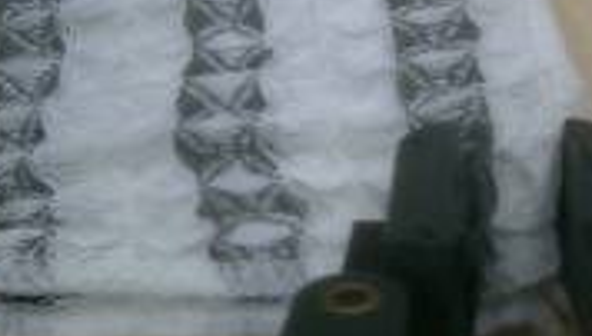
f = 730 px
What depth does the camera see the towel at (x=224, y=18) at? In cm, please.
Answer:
11.0
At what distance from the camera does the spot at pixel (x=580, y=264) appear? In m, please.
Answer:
0.078
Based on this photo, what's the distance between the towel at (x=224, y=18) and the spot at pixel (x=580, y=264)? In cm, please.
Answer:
6.3
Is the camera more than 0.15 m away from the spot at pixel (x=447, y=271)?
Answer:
No
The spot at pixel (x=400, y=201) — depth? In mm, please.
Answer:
76
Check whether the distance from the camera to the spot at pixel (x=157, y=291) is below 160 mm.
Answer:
Yes
